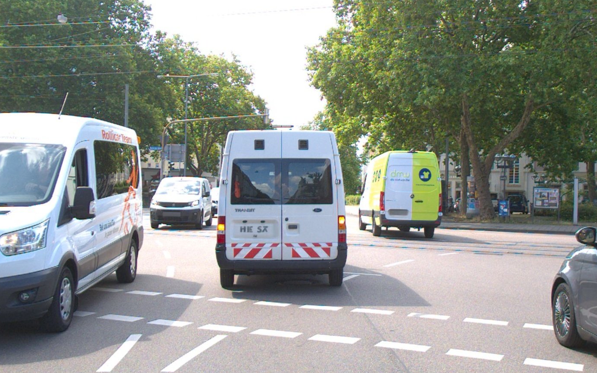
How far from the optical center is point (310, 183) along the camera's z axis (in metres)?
12.6

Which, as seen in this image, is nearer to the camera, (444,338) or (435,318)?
(444,338)

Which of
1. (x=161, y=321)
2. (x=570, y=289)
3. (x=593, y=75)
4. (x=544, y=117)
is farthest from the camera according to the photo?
(x=544, y=117)

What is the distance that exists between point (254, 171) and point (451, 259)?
16.6 feet

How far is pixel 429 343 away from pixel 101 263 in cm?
439

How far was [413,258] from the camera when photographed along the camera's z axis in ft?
49.4

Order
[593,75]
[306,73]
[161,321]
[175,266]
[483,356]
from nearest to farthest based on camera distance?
[483,356] < [161,321] < [175,266] < [593,75] < [306,73]

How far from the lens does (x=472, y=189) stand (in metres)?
46.9

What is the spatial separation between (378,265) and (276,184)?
9.05 ft

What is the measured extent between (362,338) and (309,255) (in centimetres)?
306

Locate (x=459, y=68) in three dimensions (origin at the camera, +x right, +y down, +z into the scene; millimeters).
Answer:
(8620, -6011, 37186)

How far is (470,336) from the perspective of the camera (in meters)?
7.20

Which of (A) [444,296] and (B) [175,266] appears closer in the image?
(A) [444,296]

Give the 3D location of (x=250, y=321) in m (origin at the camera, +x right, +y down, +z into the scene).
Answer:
(-0.59, 1.58, 8.55)

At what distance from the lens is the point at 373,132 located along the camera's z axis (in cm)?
6413

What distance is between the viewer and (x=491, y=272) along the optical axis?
12.8 metres

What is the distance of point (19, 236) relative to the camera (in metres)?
7.30

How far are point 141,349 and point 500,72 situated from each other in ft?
107

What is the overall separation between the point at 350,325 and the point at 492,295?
3253mm

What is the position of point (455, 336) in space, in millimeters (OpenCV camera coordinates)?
(1632, 1488, 7210)

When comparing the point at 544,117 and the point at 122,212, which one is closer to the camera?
the point at 122,212

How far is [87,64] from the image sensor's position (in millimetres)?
53689

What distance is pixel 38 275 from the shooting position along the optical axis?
723cm
